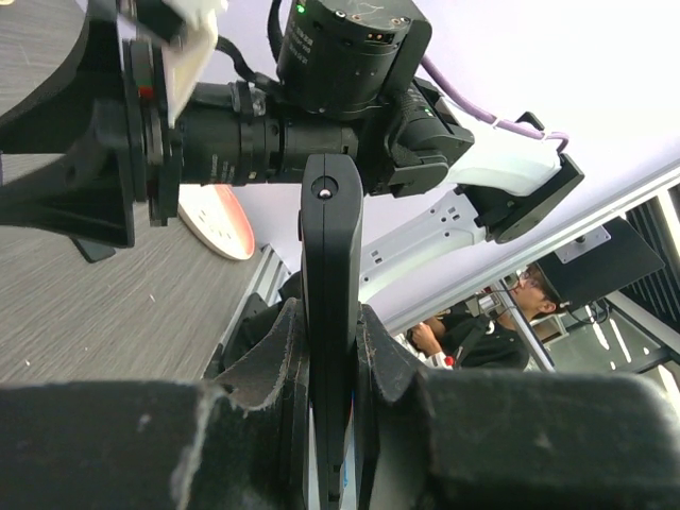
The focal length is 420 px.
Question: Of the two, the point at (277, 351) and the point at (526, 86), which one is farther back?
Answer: point at (526, 86)

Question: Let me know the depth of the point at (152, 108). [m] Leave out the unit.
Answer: 0.177

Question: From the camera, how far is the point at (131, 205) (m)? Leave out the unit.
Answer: 0.202

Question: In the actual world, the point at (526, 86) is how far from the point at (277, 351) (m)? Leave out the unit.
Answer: 0.806

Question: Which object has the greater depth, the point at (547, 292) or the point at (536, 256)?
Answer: point at (547, 292)

